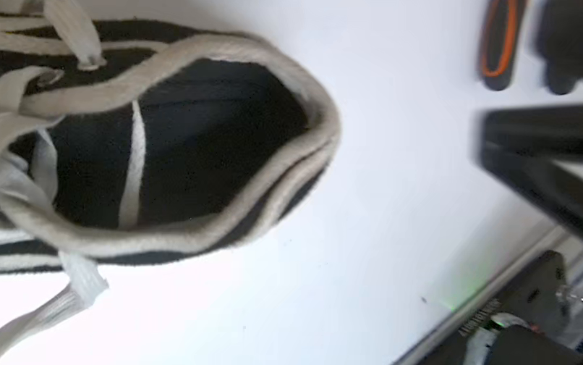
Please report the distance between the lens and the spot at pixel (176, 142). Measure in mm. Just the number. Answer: 181
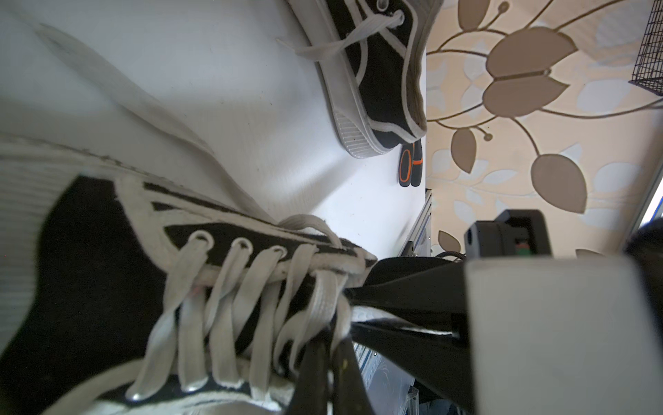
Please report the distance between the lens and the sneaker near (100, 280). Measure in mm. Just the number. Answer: 85
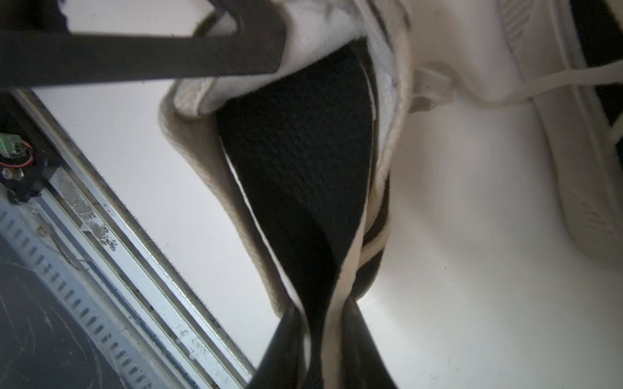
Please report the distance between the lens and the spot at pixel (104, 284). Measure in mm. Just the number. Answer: 217
